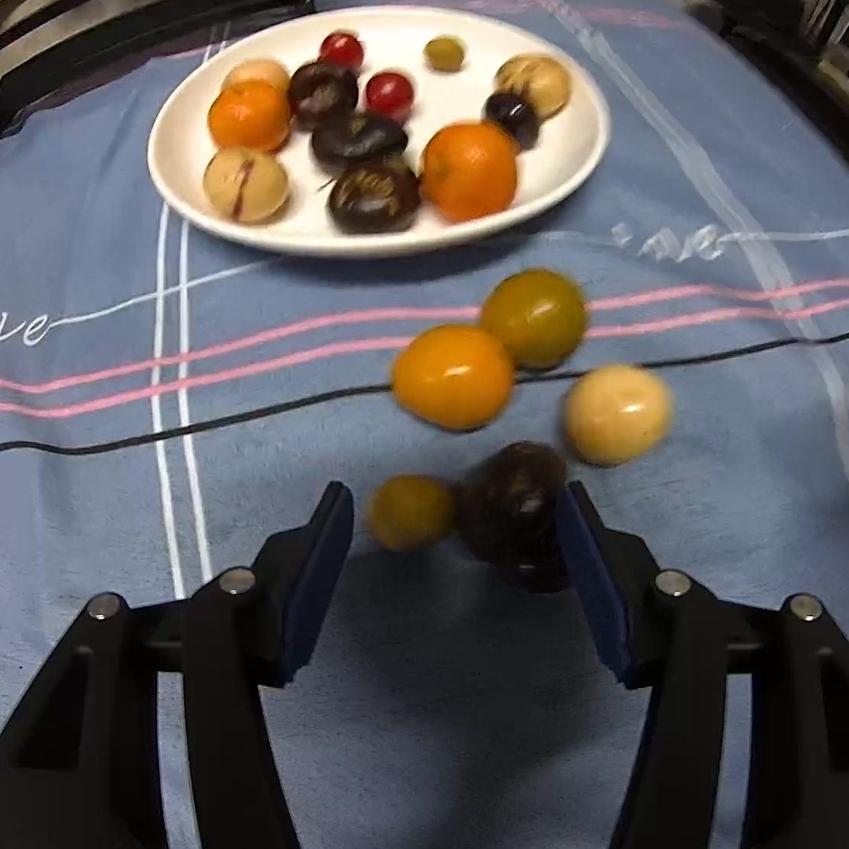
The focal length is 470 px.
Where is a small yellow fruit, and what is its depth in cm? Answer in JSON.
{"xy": [411, 511], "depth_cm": 14.3}
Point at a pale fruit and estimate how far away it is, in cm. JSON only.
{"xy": [619, 414], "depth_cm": 15.3}
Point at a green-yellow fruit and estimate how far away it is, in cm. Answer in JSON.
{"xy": [535, 318], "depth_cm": 16.7}
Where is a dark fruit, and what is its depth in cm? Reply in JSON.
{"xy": [515, 501], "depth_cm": 13.0}
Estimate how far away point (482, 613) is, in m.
0.147
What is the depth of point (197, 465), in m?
0.160
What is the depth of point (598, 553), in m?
0.088
